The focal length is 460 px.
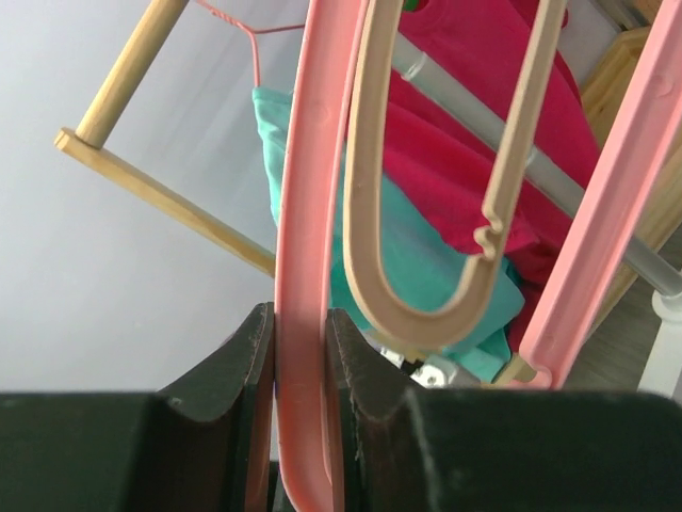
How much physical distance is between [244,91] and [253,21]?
0.082 meters

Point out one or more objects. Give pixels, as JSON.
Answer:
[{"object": "pink hanger", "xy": [302, 213]}, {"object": "beige hanger", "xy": [361, 213]}]

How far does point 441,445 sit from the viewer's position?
33mm

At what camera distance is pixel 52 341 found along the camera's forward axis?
0.605 metres

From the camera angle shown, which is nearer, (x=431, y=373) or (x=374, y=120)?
(x=374, y=120)

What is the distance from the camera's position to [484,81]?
0.502 metres

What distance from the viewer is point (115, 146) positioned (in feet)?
1.825

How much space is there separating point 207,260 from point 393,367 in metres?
0.573

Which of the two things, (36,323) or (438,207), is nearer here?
(438,207)

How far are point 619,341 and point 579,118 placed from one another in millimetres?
257

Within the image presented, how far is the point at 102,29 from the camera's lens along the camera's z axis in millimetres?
515

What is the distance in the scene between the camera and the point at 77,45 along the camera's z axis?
0.513 m

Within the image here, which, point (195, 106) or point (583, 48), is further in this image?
point (583, 48)

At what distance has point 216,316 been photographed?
25.91 inches

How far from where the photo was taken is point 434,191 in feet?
1.272

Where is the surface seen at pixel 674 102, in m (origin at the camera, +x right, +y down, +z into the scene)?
(0.096, -0.044, 0.140)

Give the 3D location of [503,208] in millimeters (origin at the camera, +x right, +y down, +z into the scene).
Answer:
(73, -21, 214)

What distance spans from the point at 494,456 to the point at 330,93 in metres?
0.113
